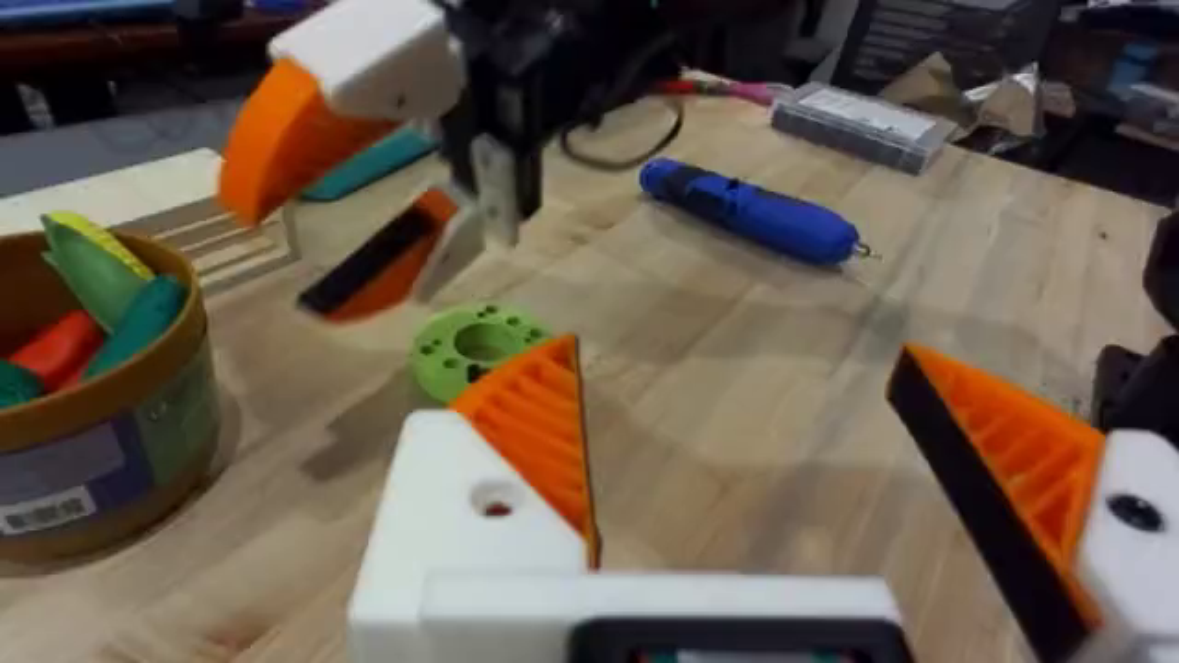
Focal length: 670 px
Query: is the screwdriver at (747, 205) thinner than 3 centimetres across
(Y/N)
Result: N
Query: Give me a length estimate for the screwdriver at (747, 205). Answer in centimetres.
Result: around 22.5 centimetres
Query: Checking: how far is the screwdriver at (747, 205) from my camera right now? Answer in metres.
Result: 0.580 metres from the camera.
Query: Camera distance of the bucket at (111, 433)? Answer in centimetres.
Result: Roughly 26.7 centimetres from the viewpoint.
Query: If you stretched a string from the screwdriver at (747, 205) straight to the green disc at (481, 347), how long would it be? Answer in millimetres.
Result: Looks like 279 millimetres.
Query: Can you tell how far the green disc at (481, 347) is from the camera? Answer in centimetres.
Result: The camera is 43.7 centimetres from the green disc at (481, 347).
